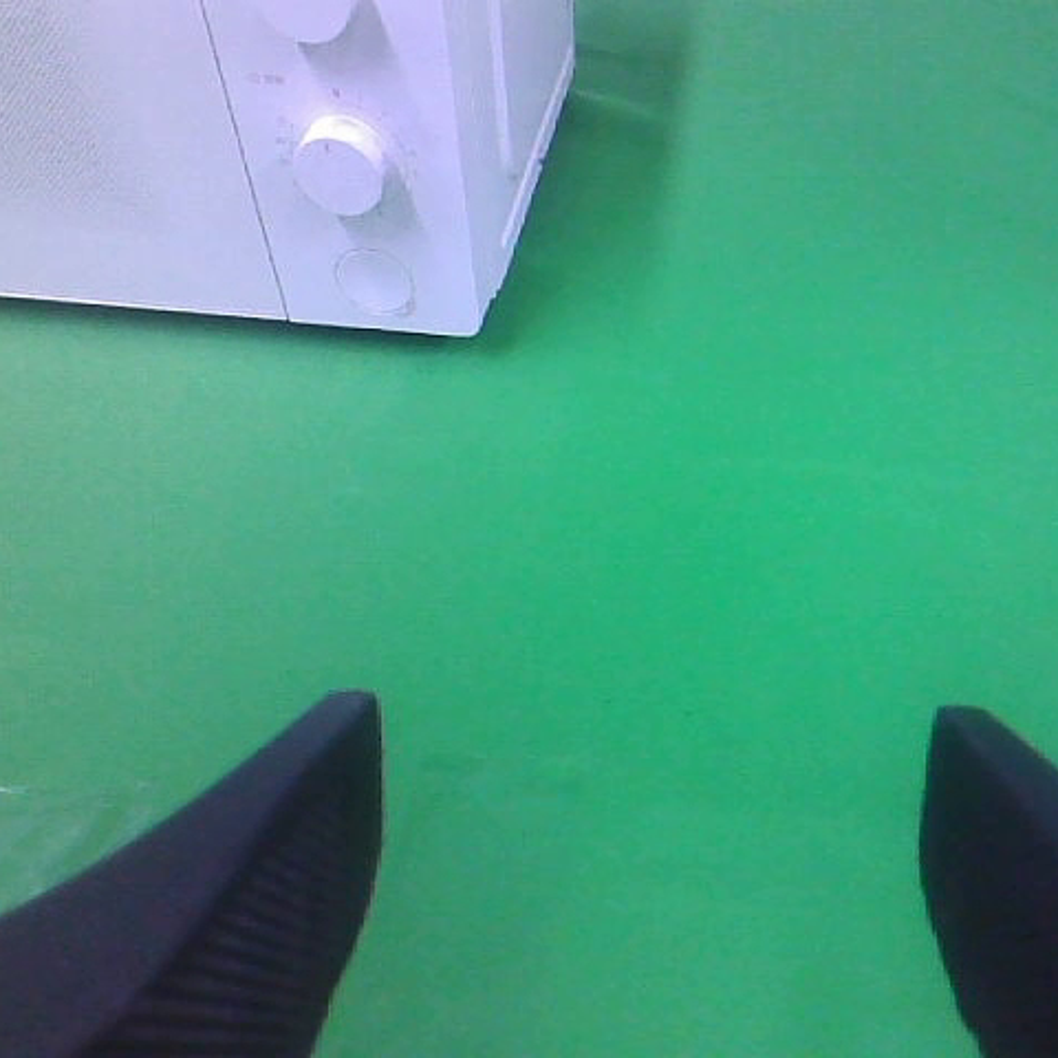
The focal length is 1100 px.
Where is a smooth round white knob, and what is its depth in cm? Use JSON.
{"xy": [338, 164], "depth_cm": 44.0}
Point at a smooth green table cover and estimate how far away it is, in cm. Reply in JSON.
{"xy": [843, 428], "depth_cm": 51.1}
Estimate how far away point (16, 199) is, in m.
0.49
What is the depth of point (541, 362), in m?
0.54
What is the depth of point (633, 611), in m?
0.43
